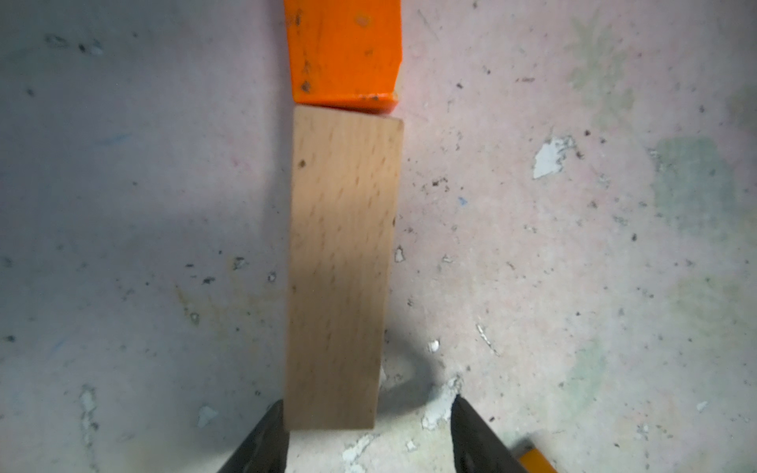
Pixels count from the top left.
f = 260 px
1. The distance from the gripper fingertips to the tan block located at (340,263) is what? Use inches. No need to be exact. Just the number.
2
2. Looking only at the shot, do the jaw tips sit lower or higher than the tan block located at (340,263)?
lower
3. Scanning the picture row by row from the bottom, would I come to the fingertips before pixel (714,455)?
no
